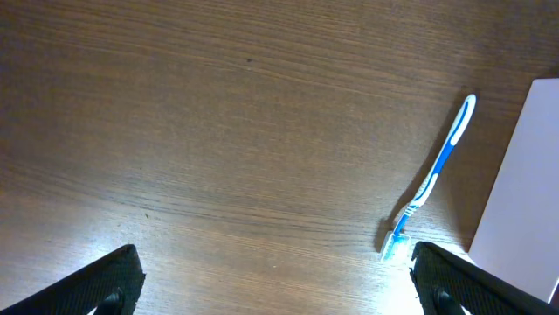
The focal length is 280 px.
<question>side-to-side offset of the square white-walled cardboard container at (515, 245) from fingertips
Use cm. Count left as positive.</question>
<answer>-20.1</answer>
<question>Going 7 cm along the direction the fingers point: short of the blue toothbrush still? Return a boolean.</question>
<answer>true</answer>
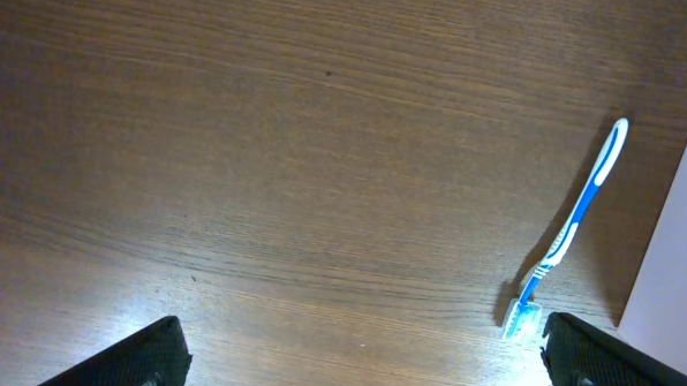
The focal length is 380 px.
<question>side-to-side offset of the toothbrush from fingertips
Use cm. Use signs: + is left.</question>
<answer>-12.3</answer>
<question>Going 7 cm along the direction the fingers point: short of the square white-walled cardboard container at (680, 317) still? Return a boolean.</question>
<answer>true</answer>
